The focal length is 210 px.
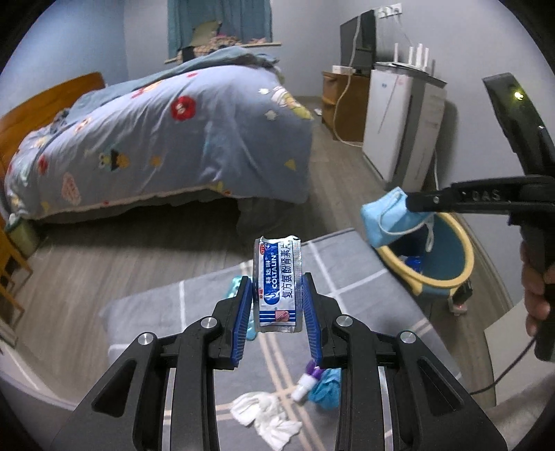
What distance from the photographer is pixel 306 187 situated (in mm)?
600

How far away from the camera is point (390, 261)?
0.32 m

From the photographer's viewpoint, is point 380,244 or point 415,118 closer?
point 380,244

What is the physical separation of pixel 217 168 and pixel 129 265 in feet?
1.63

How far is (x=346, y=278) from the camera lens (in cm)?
34.2

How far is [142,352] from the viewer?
2.14 inches

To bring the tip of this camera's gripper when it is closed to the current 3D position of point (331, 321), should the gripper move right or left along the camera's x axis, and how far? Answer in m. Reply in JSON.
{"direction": "right", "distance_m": 0.023}

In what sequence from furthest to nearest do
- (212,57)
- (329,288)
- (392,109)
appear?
(392,109) > (212,57) > (329,288)

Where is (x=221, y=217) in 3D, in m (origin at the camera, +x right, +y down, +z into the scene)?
(-0.218, -0.044, 0.811)

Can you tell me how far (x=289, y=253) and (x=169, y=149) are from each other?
55.9 cm

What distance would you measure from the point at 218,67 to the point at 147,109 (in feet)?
0.83

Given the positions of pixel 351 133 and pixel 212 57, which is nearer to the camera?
pixel 212 57

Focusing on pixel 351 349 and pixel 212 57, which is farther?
pixel 212 57

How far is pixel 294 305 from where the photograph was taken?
11.2 centimetres

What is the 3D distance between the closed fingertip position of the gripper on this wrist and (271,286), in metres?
0.01

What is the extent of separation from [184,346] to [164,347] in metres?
0.01

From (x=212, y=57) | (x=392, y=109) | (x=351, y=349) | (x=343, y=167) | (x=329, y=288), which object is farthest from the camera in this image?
(x=343, y=167)

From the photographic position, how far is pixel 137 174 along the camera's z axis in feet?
1.83

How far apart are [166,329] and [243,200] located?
1.348 ft

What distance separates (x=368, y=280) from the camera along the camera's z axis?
33.3 centimetres

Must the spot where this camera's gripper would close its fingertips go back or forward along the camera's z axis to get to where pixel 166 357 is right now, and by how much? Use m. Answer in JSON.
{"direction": "back", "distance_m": 0.070}

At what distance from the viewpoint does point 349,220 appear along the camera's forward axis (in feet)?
2.59

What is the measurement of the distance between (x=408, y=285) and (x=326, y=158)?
100.4 cm

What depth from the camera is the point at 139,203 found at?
0.66 m

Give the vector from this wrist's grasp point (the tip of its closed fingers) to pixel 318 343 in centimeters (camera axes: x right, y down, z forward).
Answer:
(1.6, 0.8, -5.9)

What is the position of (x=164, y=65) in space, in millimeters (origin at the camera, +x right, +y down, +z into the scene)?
(-1603, -2315, 2026)

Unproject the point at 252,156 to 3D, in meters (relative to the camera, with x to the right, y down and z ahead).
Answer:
(-0.063, -0.184, 0.520)
